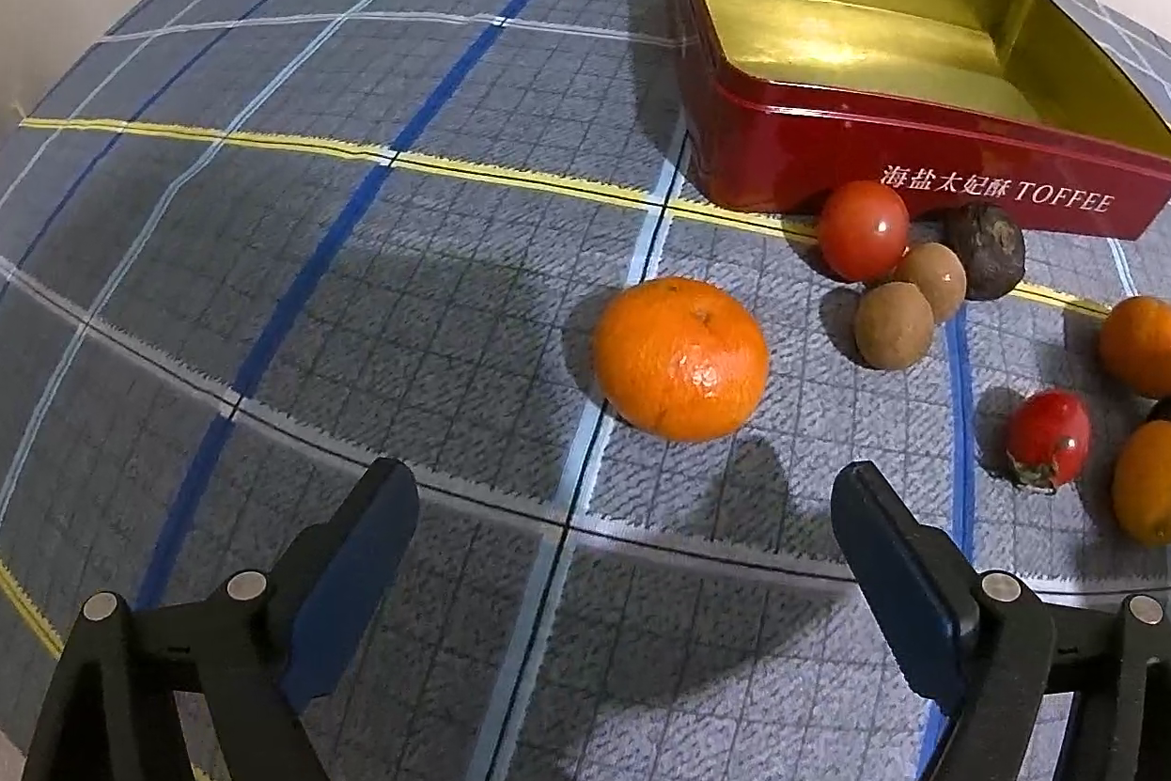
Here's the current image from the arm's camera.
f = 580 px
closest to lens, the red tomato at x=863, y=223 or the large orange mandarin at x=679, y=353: The large orange mandarin.
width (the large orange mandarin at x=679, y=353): 4.0 centimeters.
